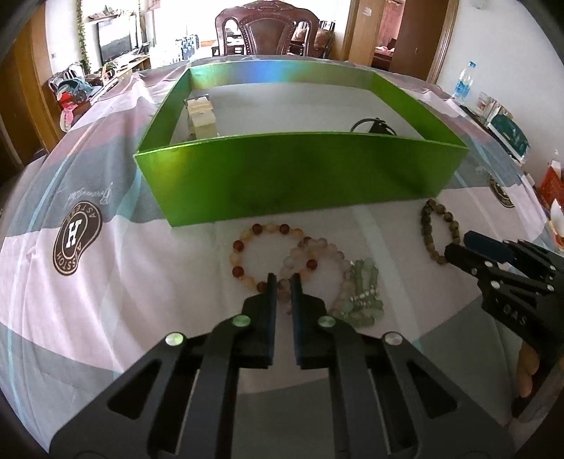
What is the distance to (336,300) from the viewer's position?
0.135 m

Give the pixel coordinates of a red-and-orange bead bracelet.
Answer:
[247,244]

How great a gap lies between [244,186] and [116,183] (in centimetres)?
15.9

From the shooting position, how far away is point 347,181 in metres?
0.154

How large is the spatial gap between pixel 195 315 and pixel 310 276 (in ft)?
0.263

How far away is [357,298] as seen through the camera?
5.03 inches

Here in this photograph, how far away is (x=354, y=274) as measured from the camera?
145 mm

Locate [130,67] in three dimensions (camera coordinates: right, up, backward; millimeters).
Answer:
(-2709, 2785, -2369)

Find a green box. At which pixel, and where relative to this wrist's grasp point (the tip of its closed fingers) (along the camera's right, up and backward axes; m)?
[293,177], offset (0.007, 0.065, -0.009)

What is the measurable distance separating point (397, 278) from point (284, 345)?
0.097m

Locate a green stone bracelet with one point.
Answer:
[363,293]

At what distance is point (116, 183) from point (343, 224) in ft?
0.756

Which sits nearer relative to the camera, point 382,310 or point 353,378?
point 353,378

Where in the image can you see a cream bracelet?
[201, 118]

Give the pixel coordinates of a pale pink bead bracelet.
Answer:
[317,251]

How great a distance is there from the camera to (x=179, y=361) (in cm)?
5.5

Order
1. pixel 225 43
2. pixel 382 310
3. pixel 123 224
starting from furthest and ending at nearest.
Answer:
pixel 225 43, pixel 123 224, pixel 382 310

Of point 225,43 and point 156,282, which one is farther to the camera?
point 225,43

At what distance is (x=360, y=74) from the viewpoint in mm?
257

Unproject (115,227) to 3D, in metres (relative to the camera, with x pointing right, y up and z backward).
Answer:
(-0.143, -0.004, -0.145)

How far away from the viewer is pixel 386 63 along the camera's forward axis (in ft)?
9.297

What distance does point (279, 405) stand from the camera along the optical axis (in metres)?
0.093
